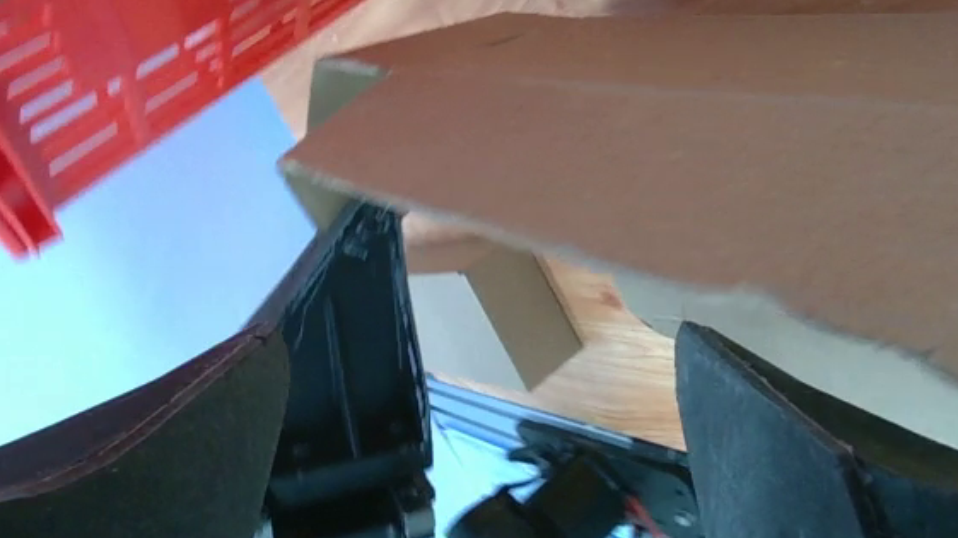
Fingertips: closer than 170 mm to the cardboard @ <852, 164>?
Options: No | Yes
Yes
